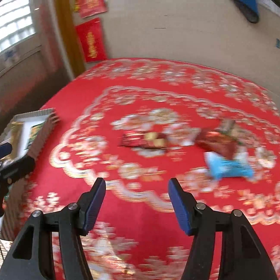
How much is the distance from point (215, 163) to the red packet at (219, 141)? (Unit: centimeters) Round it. 4
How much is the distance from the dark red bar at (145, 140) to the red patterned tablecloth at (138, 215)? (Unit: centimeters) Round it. 12
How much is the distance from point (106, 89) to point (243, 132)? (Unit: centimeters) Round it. 38
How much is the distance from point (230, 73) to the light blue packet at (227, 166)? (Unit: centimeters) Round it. 51
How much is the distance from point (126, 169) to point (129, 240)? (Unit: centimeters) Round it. 11
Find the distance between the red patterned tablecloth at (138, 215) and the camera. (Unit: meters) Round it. 0.16
